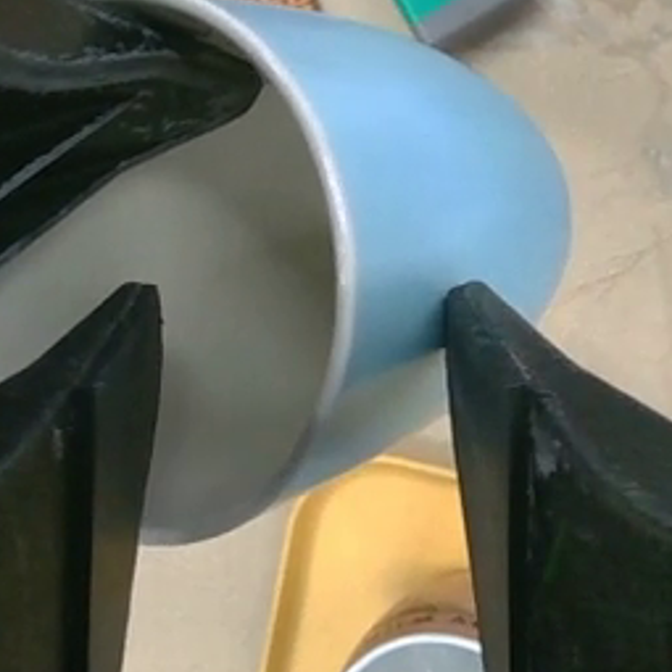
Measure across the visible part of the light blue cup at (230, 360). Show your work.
Physical span ≈ 8.4 cm
Opposite edges: (156, 541), (368, 27)
Span in the image = √((368 - 156)² + (541 - 27)²) = 556 px
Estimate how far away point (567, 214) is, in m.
0.199
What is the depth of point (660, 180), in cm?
35.6
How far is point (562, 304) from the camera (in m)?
0.363
